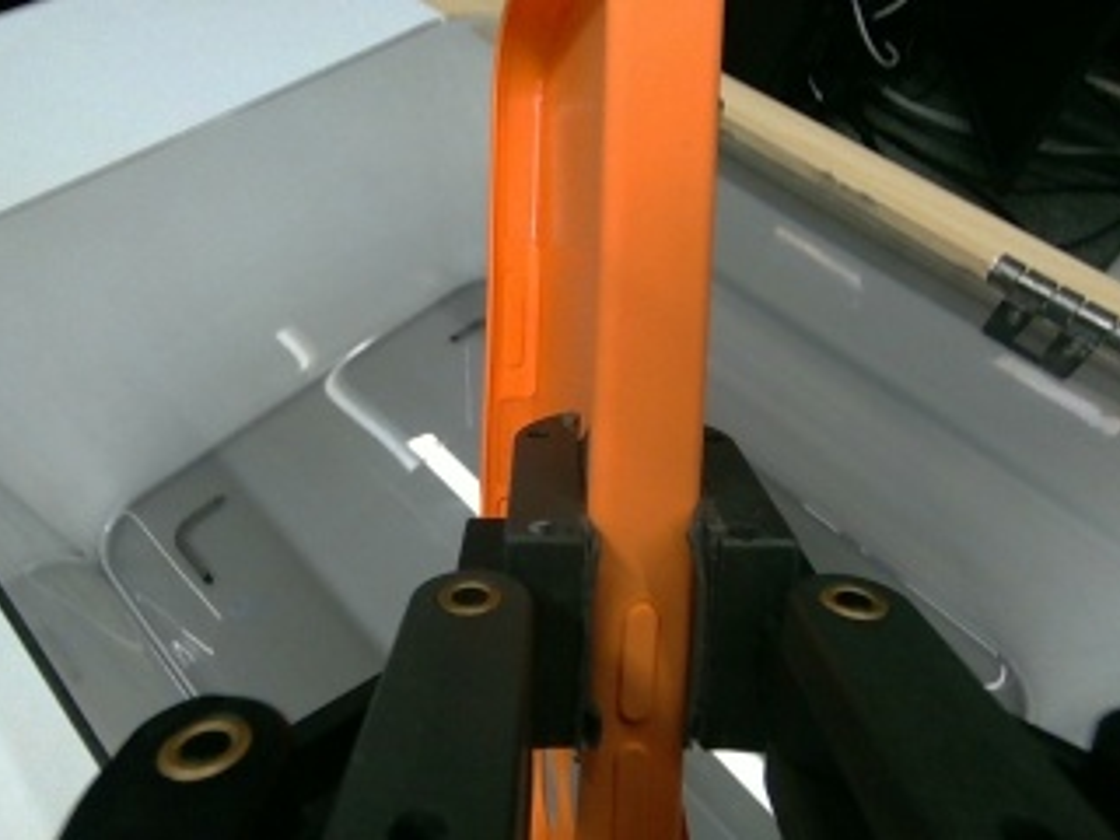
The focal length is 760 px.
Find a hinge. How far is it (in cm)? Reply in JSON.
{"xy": [1044, 313], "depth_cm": 15.2}
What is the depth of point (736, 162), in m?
0.192
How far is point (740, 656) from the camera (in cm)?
7.4
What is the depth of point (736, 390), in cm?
26.1
